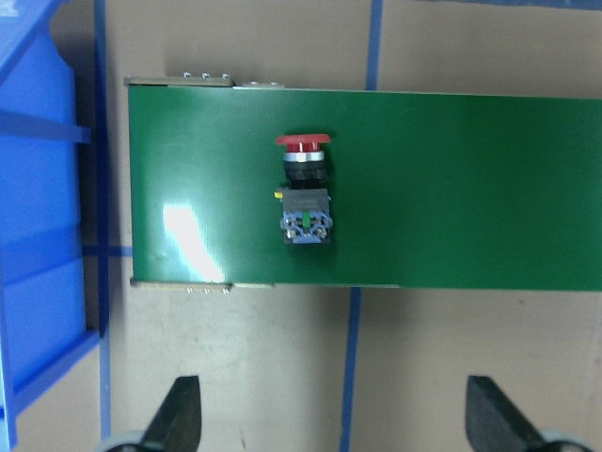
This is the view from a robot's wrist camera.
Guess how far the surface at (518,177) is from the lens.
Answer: 0.336 m
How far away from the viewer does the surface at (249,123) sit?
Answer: 0.327 m
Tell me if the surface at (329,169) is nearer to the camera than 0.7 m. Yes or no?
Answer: Yes
